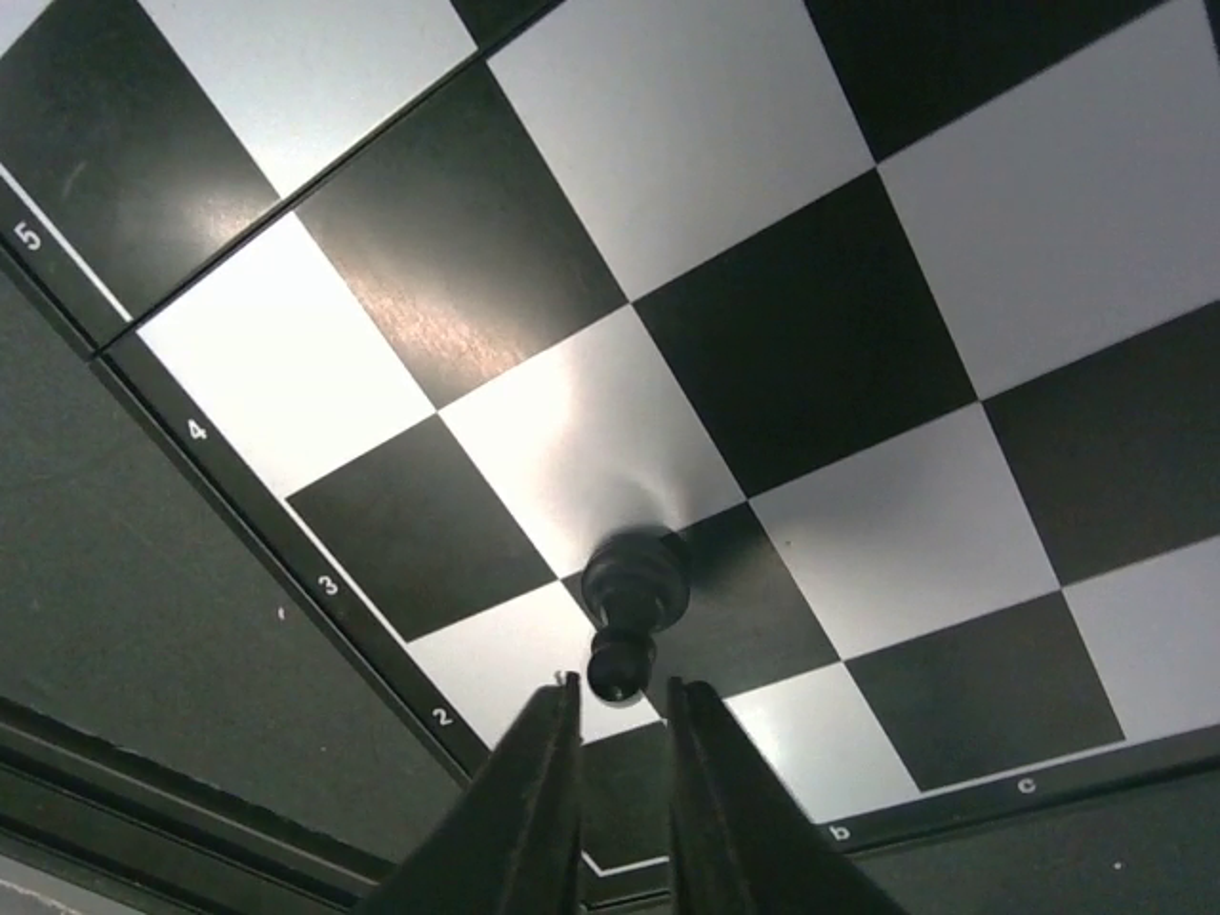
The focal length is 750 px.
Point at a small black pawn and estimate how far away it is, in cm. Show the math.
Pixel: (633, 582)
Endpoints: (590, 619), (685, 611)
Size in pixels = sqrt((685 - 590)**2 + (619 - 611)**2) = 95 px
True size ~ 1.4 cm
Depth = focal length * true size / size in pixels = 750 * 1.4 / 95 = 11.1 cm
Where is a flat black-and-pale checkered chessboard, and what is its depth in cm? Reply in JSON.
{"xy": [668, 212], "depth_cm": 8.7}
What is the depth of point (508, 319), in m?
0.096
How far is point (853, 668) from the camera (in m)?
0.113
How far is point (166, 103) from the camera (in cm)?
9.0
